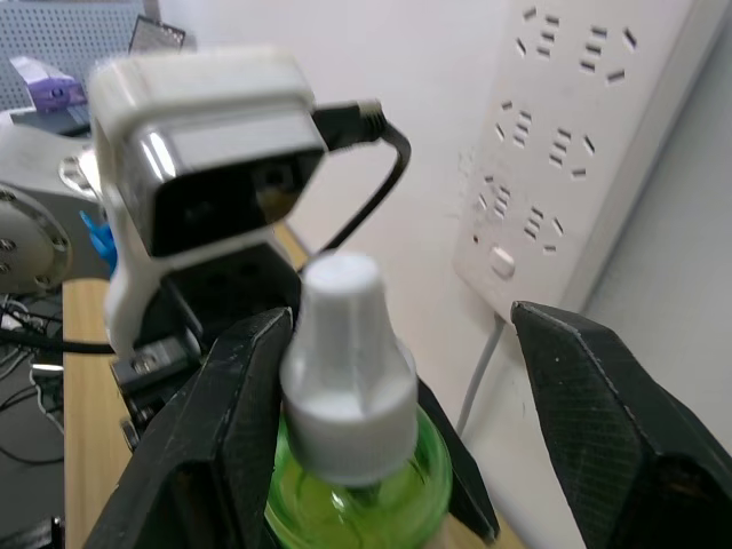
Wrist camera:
1. Distance of the spot at pixel column 227, row 340 from the lens?
8 centimeters
2. Taking the spot at pixel column 587, row 456 as the reference, how far behind it is the spot at pixel column 41, row 105 in depth?
83 centimeters
3. Tell me the distance between the spot at pixel column 459, row 150 and the spot at pixel column 287, row 501.
26 centimeters
4. Checking: how far is the spot at pixel column 41, row 105 from the spot at pixel column 251, row 337?
109 centimeters
5. Is the spot at pixel column 287, row 501 set back farther from the camera than the spot at pixel column 459, row 150?
no
6. Give an estimate of the distance between the spot at pixel column 587, row 456 and the spot at pixel column 308, row 153.
8 centimeters
